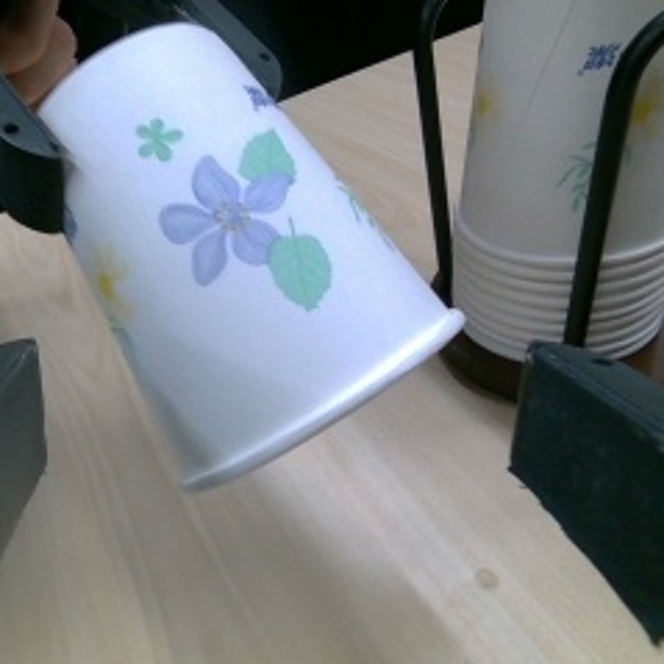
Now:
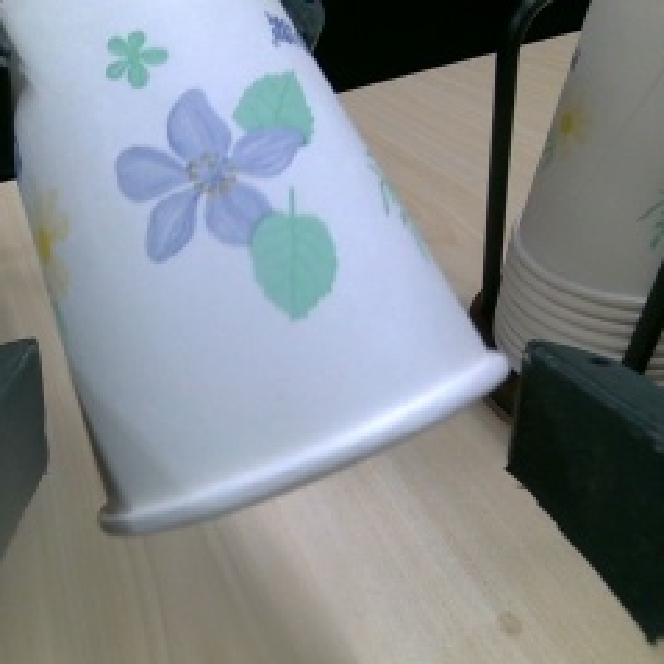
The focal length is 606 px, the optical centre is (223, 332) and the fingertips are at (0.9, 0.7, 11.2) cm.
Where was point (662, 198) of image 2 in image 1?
[574, 163]
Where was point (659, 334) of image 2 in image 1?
[594, 290]
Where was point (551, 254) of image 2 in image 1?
[490, 228]
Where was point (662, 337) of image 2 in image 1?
[597, 292]
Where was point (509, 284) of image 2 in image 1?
[460, 263]
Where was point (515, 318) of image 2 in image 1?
[470, 292]
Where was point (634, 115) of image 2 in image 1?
[536, 89]
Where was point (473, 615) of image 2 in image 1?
[451, 574]
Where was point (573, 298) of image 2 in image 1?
[515, 266]
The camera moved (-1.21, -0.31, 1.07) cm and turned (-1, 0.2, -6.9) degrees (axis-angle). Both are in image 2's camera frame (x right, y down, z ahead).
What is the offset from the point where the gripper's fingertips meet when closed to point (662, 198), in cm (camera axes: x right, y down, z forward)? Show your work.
Match in image 1: (574, 163)
Lens distortion: small
With the camera's turn undone = (574, 163) rotated by (1, -0.2, 6.9) degrees = (591, 195)
Disparity in x = 591 - 662 = -71 px
Pixels from centre = 591 - 223 = 368 px
Depth = (focal length × move right - pixels from centre × move ahead) / disparity = (606 × (-1.21) - 368 × 1.07) / (-71) = (-733.26 - 393.76) / (-71) = -1127.02 / (-71) = 15.9 cm
Right of the camera ≈ 11.7 cm
Down from the camera ≈ -3.5 cm
Offset = (right, down, depth) - fingertips = (11.7, -3.5, 15.9) - (0.9, 0.7, 11.2) = (10.8, -4.2, 4.7) cm
Between the fingers? no
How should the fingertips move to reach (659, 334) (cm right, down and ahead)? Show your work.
Match in image 1: (594, 290)
Lens distortion: small
With the camera's turn undone = (594, 290) rotated by (1, -0.2, 6.9) degrees = (594, 324)
Disparity in x = 594 - 659 = -65 px
Pixels from centre = 594 - 223 = 371 px
Depth = (focal length × move right - pixels from centre × move ahead) / disparity = (606 × (-1.21) - 371 × 1.07) / (-65) = (-733.26 - 396.97) / (-65) = -1130.23 / (-65) = 17.4 cm
Right of the camera ≈ 12.7 cm
Down from the camera ≈ 0.1 cm
Offset = (right, down, depth) - fingertips = (12.7, 0.1, 17.4) - (0.9, 0.7, 11.2) = (11.8, -0.6, 6.2) cm
Between the fingers? no
